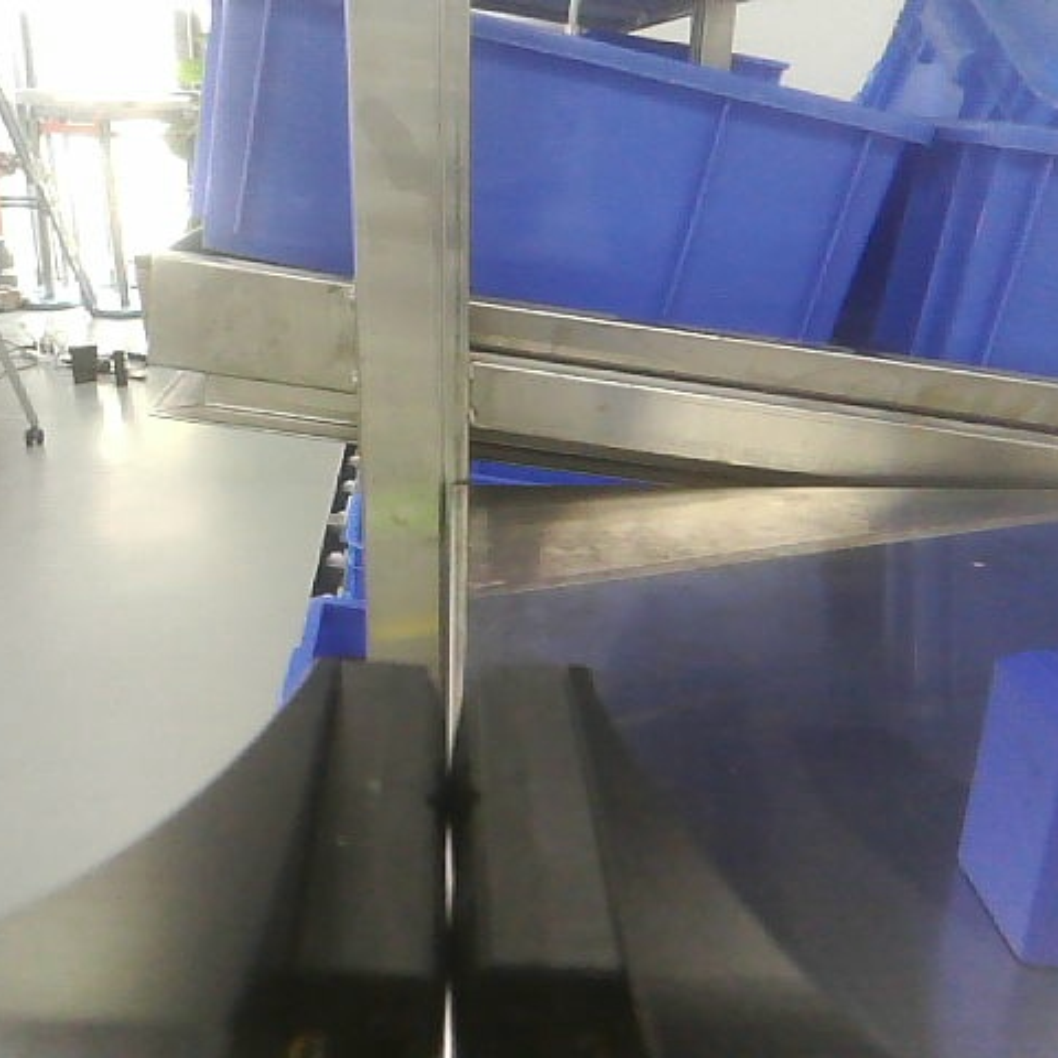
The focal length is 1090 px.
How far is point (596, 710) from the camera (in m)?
0.105
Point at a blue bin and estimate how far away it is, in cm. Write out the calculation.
Position in the image: (1021, 274)
Endpoints: (1009, 370), (1043, 130)
Apparent size = √((1043 − 1009)² + (370 − 130)²) = 242 px
Real size ≈ 14.3 cm
Depth = focal length × real size / apparent size = 1090 × 14.3 / 242 = 64.4 cm
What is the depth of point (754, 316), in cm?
73.1
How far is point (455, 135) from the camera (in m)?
0.561
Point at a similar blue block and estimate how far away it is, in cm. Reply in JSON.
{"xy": [1054, 847], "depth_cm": 27.2}
